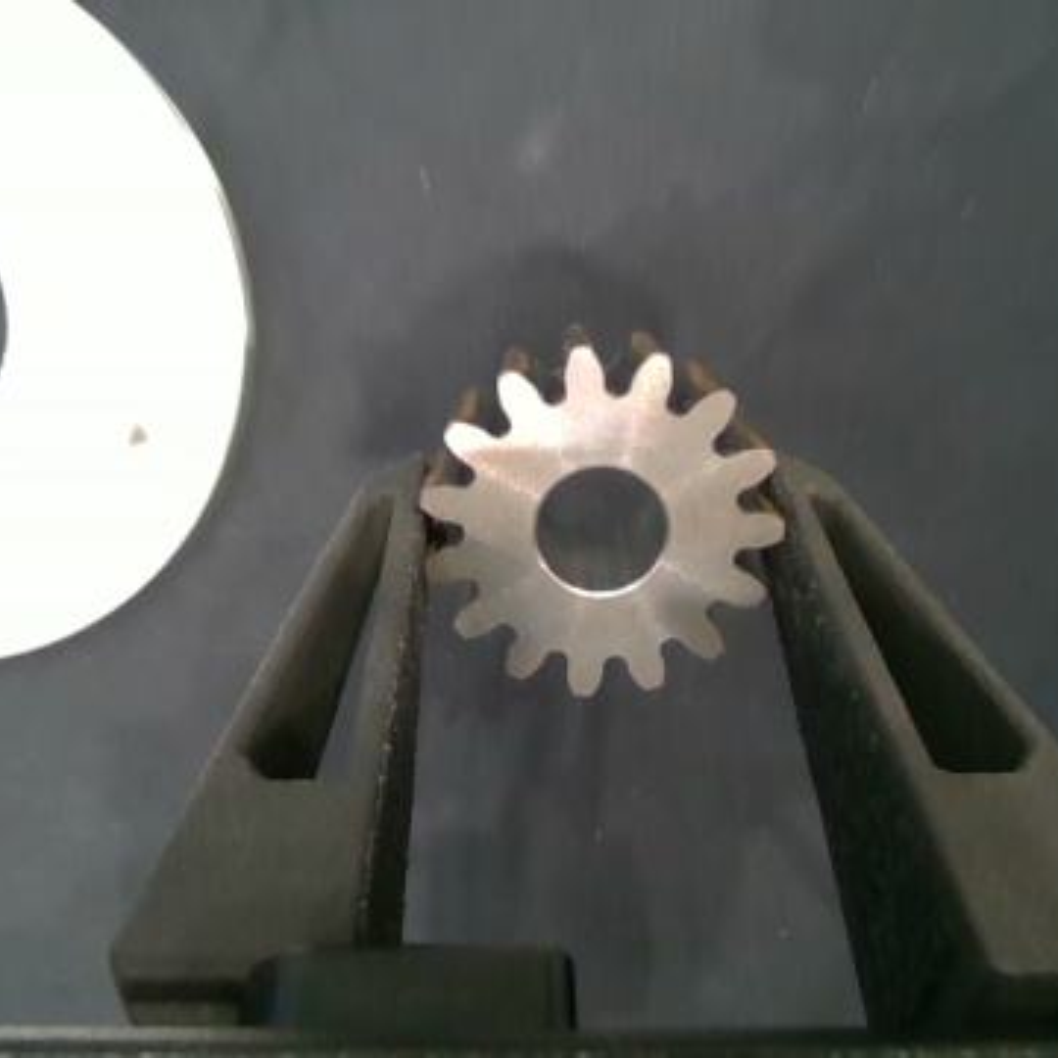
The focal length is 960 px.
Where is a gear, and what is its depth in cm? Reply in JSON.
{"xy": [618, 430], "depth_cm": 10.4}
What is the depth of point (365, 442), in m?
0.189
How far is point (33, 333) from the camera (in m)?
0.183
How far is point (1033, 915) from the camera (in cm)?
6.4
